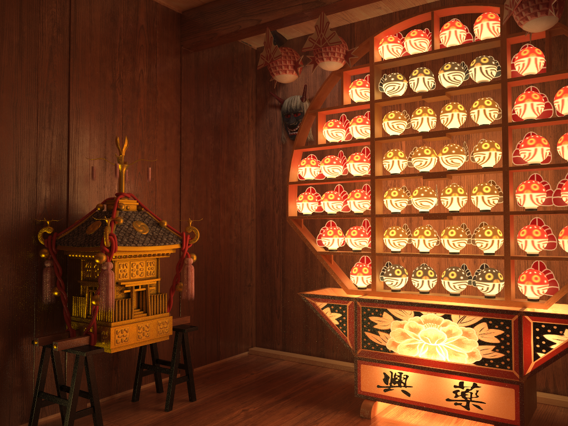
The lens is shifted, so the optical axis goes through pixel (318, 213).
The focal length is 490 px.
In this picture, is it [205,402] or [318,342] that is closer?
[205,402]

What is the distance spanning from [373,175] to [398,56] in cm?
71

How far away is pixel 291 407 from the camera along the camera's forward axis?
275 centimetres

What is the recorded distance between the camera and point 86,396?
2373 mm

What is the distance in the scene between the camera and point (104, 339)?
240 centimetres

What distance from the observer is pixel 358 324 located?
2711 mm

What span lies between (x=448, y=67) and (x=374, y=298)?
1.36 meters

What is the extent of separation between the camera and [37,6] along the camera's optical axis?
261 cm

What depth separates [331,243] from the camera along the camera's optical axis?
2968 millimetres

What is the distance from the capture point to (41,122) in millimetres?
2614

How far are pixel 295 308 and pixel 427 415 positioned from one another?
148cm

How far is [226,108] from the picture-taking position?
3.82 metres

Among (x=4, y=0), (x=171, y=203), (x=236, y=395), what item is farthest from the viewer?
(x=171, y=203)

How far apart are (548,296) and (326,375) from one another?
1.52 m

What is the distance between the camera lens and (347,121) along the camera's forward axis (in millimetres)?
3041

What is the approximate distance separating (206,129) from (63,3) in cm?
121

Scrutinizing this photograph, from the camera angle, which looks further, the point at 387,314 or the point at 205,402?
the point at 205,402

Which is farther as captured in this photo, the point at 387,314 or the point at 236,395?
the point at 236,395

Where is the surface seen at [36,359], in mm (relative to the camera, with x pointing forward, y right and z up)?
(2565, -1472, -765)

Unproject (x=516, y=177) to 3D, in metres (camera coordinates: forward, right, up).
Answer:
(3.00, 1.21, 0.22)

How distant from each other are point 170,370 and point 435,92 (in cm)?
212

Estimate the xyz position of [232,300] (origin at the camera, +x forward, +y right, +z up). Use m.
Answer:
(3.83, -0.67, -0.68)

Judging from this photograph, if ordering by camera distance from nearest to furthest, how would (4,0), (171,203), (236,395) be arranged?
(4,0)
(236,395)
(171,203)
